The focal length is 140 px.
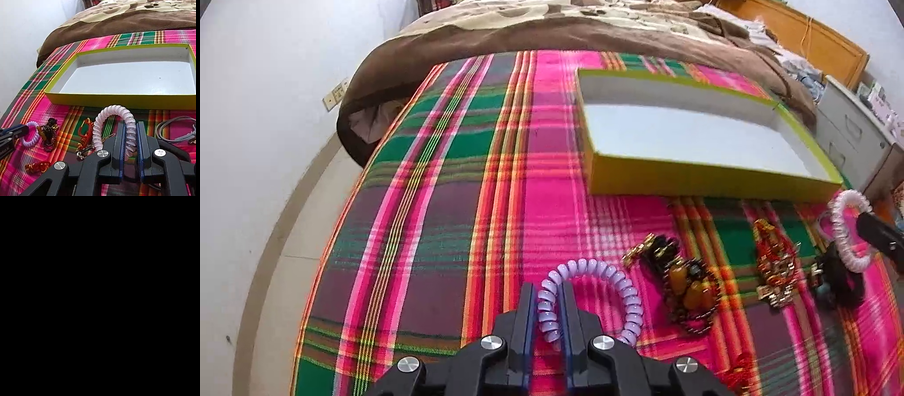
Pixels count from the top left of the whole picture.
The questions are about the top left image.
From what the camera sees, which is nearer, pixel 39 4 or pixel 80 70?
pixel 80 70

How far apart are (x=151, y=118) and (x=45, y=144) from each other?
176mm

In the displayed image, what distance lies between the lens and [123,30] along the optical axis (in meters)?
0.70

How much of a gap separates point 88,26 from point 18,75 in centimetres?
102.7

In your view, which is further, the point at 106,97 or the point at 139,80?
the point at 139,80

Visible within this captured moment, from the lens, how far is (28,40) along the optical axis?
1.45m

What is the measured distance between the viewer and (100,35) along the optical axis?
748 mm

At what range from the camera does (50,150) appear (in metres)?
0.21

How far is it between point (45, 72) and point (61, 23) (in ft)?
6.13

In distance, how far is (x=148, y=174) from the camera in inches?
2.41

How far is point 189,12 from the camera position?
617 mm

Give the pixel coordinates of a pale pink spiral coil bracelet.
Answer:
(112, 120)

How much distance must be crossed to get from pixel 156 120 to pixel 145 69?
0.406 feet

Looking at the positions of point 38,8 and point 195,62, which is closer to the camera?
point 195,62

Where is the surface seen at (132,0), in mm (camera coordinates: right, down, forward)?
(333, -1119, 1275)

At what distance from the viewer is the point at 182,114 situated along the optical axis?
16.9cm

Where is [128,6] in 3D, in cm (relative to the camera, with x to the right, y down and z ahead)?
(20.9, -73.6, 93.7)

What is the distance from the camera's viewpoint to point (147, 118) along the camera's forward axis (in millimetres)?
188
